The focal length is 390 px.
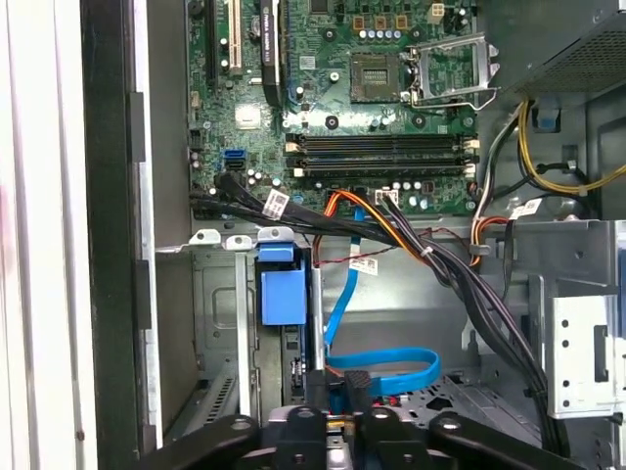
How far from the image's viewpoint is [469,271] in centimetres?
27.0

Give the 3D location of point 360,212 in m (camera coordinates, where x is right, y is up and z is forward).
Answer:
(0.038, 0.020, 0.295)

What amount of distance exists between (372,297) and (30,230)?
310 millimetres

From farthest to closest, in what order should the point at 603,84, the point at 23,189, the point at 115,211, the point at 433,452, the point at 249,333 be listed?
the point at 23,189 > the point at 603,84 > the point at 249,333 > the point at 115,211 > the point at 433,452

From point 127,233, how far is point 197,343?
0.194m

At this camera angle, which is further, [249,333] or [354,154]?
[354,154]

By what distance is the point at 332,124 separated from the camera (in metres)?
0.330

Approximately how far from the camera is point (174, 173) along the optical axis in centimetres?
27.5

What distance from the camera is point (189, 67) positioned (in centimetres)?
32.6

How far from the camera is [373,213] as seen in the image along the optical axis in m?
0.284

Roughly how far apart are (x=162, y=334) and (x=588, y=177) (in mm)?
377

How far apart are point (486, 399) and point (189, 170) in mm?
305

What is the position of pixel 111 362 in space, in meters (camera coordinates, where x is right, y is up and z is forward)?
(-0.088, -0.055, 0.171)

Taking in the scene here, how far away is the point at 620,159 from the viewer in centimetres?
31.4

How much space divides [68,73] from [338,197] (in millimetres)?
266

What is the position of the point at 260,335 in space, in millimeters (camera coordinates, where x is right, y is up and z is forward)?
(-25, -48, 194)

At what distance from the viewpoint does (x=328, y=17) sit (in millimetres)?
330

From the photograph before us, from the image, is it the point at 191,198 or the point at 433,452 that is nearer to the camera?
the point at 433,452

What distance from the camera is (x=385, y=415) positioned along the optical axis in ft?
0.384

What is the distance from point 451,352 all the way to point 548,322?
168 millimetres

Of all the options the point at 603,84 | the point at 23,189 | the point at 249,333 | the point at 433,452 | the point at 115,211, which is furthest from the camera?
the point at 23,189

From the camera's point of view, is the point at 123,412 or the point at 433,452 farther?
the point at 123,412

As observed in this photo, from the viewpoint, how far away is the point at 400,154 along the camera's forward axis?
0.328 m
